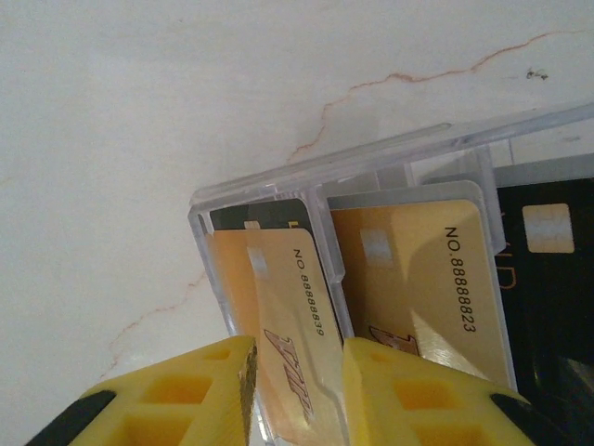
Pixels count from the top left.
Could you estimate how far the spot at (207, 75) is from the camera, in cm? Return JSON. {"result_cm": 12.7}
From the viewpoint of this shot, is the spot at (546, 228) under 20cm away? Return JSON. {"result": true}
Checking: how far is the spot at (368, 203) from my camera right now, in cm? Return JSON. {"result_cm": 8.9}
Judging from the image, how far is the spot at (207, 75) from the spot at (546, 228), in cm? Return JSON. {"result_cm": 11.1}
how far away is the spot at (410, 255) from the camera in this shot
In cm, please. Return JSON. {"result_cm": 8.3}
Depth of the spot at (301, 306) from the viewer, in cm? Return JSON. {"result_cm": 10.0}
